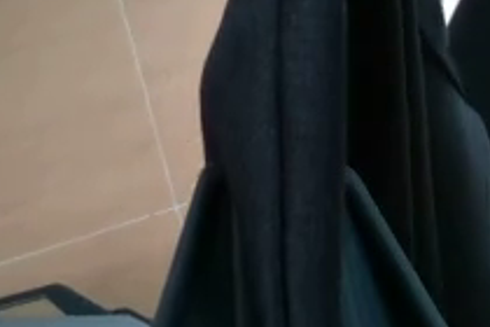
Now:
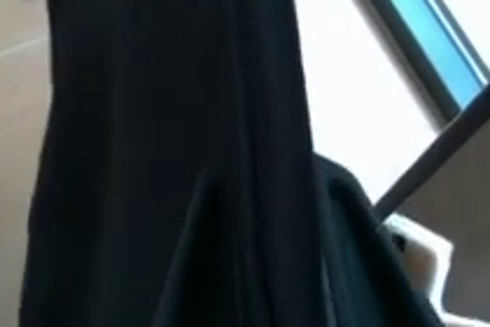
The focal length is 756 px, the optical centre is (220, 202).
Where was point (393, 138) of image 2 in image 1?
out of view
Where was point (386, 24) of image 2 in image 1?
out of view
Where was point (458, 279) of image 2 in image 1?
out of view
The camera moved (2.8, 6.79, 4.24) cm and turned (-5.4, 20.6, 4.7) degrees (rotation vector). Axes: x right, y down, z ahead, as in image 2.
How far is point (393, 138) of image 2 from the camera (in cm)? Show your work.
Same point in image 1: out of view, so can't triangulate
Estimated depth ≈ 139.5 cm
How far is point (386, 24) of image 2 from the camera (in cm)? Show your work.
Same point in image 1: out of view, so can't triangulate
Estimated depth ≈ 146.5 cm
